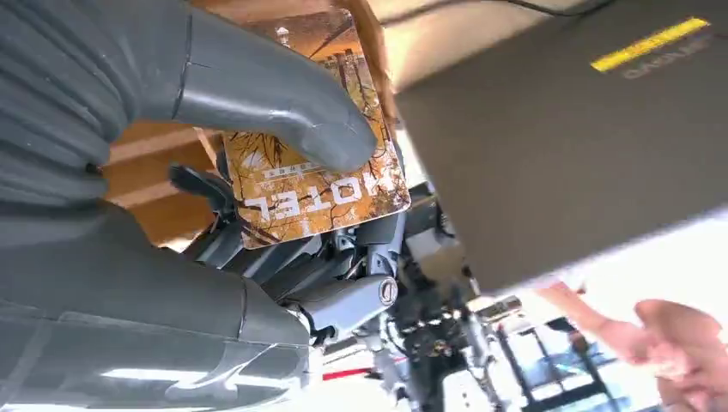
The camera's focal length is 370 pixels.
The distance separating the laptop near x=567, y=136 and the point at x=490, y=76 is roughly 10 centimetres.
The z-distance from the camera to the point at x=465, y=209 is 22 centimetres.
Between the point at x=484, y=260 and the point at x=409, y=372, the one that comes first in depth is the point at x=484, y=260.
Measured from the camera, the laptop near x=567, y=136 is 22 centimetres away.
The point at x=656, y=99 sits 21 centimetres from the camera.
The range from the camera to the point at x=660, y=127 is 20 centimetres.
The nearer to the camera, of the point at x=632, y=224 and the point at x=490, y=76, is the point at x=632, y=224.
